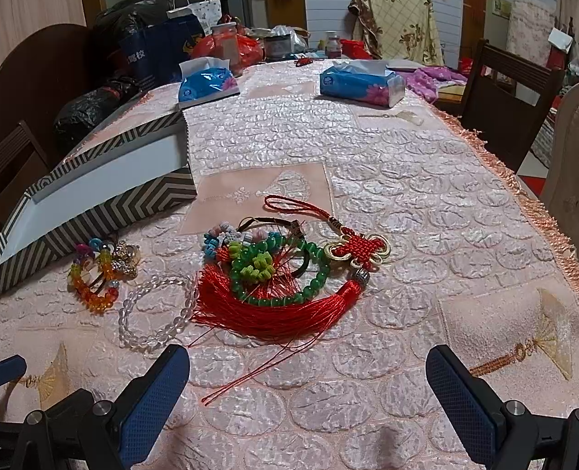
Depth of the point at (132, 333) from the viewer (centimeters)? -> 16.9
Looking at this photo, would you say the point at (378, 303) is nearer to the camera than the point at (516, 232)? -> yes
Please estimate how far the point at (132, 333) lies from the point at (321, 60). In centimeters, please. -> 88.0
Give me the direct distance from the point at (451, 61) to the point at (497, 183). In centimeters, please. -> 336.5
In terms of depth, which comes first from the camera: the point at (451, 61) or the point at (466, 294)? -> point at (466, 294)
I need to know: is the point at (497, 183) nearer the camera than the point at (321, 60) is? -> yes
